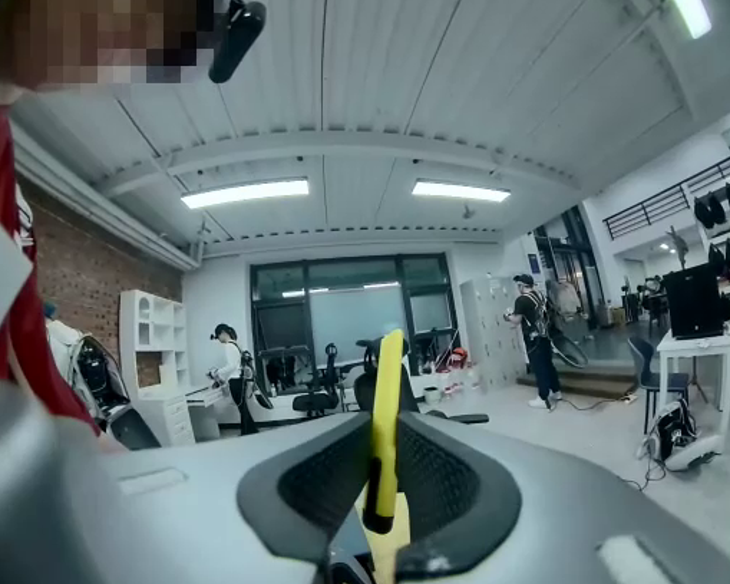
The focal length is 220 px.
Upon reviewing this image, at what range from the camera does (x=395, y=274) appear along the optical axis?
3.813m

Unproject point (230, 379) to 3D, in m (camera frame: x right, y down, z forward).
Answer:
(-1.678, 1.048, 2.341)

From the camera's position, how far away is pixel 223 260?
3.210 meters

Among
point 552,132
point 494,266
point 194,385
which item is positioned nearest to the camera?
point 552,132

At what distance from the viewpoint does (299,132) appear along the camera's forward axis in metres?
1.567

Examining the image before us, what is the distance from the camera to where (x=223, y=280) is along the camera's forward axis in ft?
10.351

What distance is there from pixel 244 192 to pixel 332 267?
2.096 meters

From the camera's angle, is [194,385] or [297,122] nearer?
[297,122]

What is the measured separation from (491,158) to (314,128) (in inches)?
66.64

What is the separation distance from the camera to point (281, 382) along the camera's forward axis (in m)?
3.247

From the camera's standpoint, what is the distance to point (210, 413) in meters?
2.418

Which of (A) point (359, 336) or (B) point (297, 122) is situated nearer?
(B) point (297, 122)

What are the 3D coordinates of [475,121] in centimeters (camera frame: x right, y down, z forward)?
(93.2, -152.6, 149.9)

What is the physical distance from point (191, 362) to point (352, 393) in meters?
2.537

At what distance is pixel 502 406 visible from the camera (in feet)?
7.291

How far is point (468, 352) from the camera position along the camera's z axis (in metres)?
3.311

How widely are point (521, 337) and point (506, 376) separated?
27.66 inches

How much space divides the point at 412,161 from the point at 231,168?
5.889 feet

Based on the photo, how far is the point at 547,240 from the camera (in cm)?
390.8

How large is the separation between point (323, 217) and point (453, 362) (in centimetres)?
304.4

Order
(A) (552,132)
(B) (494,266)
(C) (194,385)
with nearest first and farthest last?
1. (A) (552,132)
2. (C) (194,385)
3. (B) (494,266)

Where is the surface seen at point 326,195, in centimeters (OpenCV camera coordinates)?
(-47.3, -115.3, 249.8)

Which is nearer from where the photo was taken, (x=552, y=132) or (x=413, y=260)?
(x=552, y=132)
